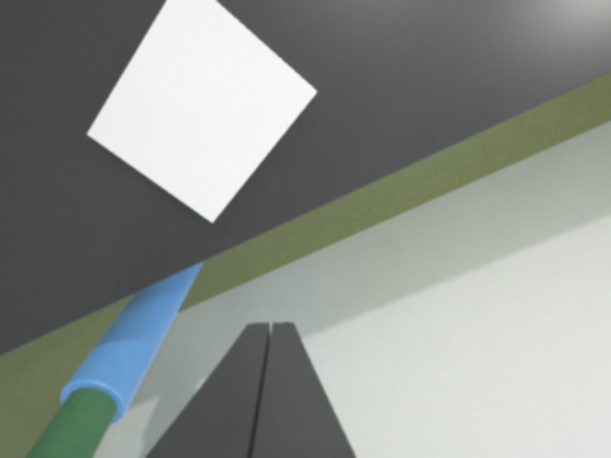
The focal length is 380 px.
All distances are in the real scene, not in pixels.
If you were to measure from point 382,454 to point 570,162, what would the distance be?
85.1 centimetres

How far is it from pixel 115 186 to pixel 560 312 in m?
0.666

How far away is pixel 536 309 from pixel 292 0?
23.23 inches

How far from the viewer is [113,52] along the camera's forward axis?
1.229 feet

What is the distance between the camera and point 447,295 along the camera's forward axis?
29.56 inches

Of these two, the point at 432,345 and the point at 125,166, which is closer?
the point at 125,166

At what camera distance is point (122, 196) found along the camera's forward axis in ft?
1.427

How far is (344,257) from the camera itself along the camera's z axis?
1.081 m

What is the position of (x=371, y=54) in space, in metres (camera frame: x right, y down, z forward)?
(0.064, -0.172, 0.373)

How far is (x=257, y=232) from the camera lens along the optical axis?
0.452 metres

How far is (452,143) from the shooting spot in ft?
1.339

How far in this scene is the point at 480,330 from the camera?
64.2 cm

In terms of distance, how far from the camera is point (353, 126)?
402mm

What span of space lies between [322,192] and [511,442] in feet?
1.289

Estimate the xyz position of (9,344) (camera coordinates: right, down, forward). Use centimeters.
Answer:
(-40.1, 15.6, 52.2)

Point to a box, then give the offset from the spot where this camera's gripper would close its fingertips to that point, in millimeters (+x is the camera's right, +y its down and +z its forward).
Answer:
(200, 104), offset (-92, -150, 260)

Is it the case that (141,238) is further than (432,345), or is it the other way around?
(432,345)
